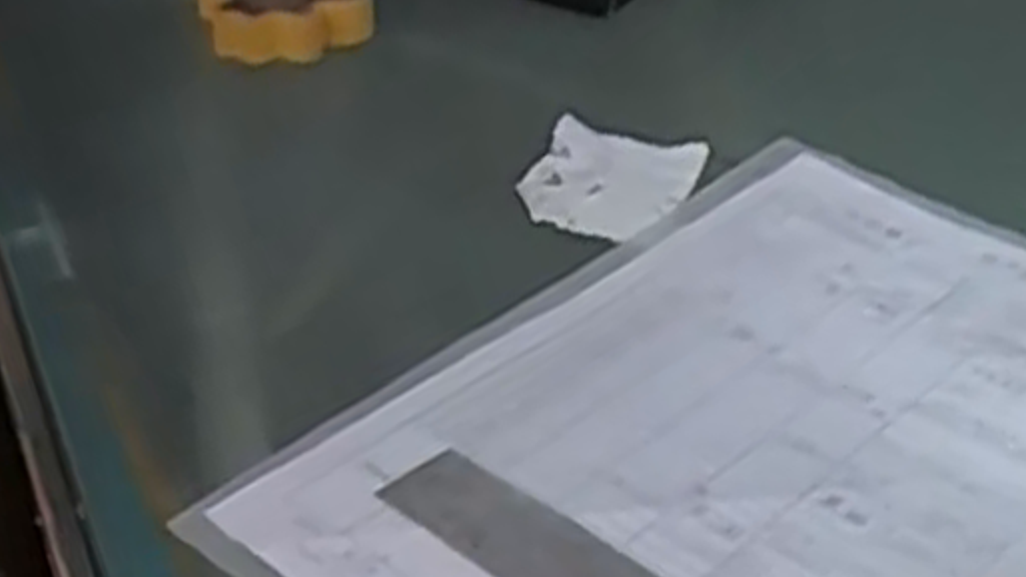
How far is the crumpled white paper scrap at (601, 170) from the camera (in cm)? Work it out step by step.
Opposite edges: (531, 166), (686, 199)
True size: about 6.1 cm
Apparent size = sqrt((686 - 531)^2 + (199 - 166)^2) = 158 px
Focal length: about 1510 px
Distance = focal length * true size / apparent size = 1510 * 6.1 / 158 = 58.3 cm
